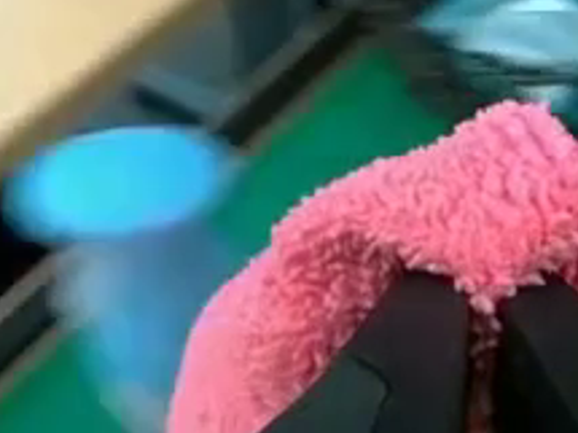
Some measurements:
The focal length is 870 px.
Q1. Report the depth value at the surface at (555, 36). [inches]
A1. The surface at (555, 36) sits about 19.2 inches away.

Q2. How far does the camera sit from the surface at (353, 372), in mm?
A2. 72 millimeters, roughly.

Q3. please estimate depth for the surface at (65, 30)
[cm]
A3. Somewhere near 62.5 centimeters.

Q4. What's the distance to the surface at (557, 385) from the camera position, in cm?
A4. It's about 6.9 centimeters away.

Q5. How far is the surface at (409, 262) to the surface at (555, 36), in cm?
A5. About 42.9 centimeters, straight-line.

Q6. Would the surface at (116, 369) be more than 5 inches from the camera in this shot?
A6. yes

